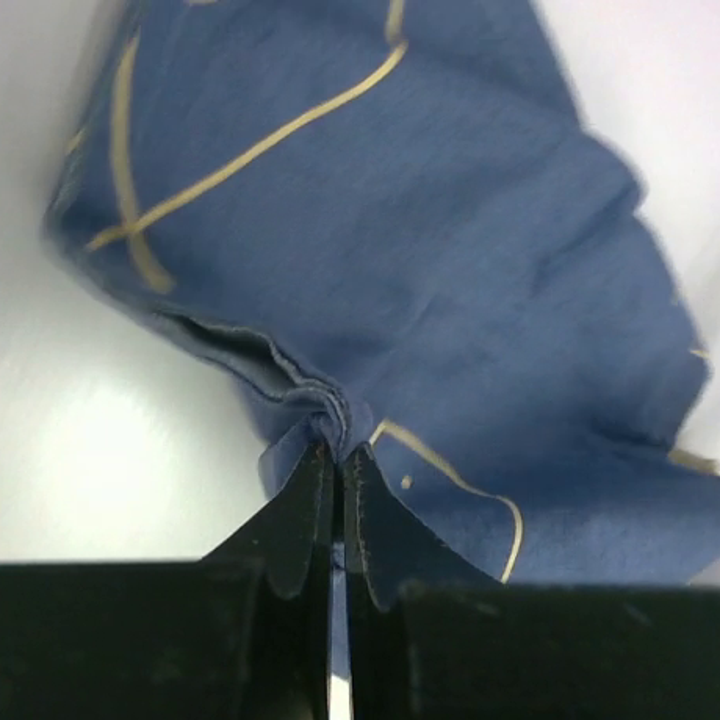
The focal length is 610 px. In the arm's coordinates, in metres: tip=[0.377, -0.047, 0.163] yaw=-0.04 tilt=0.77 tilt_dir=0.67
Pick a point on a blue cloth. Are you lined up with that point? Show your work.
Blue cloth: at (426, 274)
Going straight down, the gripper lands at: (155, 326)
Gap right in the picture ~ 0.149 m
Gap up in the picture ~ -0.001 m
Picture right, in the arm's axes = (cos(yaw), sin(yaw)) = (cos(-0.04), sin(-0.04)) = (0.999, -0.040)
Picture up, in the arm's axes = (-sin(yaw), cos(yaw)) = (0.040, 0.999)
Move = gap right * picture right + gap up * picture up = 0.149 * (0.999, -0.040) + (-0.001) * (0.040, 0.999) = (0.149, -0.007) m
New position = tip + move = (0.377, -0.047) + (0.149, -0.007) = (0.526, -0.054) m
Distance to move = sqrt(0.149**2 + (-0.007)**2) = 0.149 m
Lined up (within 0.02 m)? 0.149 >= 0.02, so no
